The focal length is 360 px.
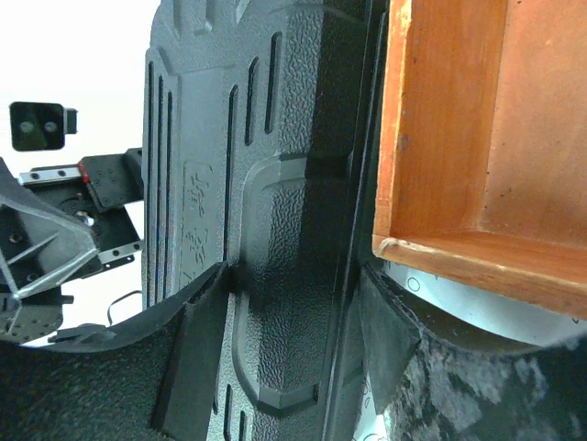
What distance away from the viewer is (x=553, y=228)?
0.104 metres

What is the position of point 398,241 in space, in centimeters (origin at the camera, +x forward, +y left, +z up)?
(9.7, -2.7, -0.4)

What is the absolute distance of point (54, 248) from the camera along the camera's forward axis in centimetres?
23.0

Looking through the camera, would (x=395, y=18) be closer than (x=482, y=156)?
Yes

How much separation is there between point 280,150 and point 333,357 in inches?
3.28

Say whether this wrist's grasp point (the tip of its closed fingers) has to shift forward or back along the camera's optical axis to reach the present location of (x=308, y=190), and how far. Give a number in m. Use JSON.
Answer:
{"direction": "back", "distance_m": 0.029}

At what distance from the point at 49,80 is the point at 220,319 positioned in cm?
66.1

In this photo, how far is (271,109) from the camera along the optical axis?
12.4cm

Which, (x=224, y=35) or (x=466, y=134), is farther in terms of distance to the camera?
(x=224, y=35)

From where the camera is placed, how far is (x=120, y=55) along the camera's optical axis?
62.2cm

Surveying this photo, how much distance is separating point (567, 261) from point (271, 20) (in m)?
0.111

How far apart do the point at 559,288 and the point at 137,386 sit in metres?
0.078

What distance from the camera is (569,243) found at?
0.100 meters

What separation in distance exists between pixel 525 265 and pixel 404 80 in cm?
5.4

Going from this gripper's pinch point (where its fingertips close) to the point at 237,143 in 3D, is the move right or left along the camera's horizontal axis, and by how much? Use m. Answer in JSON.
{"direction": "left", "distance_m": 0.023}

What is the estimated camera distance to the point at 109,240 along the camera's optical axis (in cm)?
31.2

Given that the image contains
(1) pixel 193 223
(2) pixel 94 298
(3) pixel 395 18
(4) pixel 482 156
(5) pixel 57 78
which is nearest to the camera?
(3) pixel 395 18

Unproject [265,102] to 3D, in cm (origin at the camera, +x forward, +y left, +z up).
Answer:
(12.4, 1.1, 4.2)

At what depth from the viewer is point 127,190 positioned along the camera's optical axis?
1.086 feet

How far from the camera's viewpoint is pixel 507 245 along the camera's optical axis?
0.320ft

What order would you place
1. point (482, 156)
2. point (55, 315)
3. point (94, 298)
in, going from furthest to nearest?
point (94, 298) → point (55, 315) → point (482, 156)

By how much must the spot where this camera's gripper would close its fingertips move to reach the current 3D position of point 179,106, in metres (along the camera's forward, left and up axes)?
(0.034, 0.060, 0.079)

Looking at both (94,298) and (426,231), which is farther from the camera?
(94,298)

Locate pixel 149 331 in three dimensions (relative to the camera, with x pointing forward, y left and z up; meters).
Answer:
(0.077, 0.032, -0.023)

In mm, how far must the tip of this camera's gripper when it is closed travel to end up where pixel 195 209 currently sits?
62

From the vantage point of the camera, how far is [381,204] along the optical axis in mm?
101

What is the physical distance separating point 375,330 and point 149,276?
0.169m
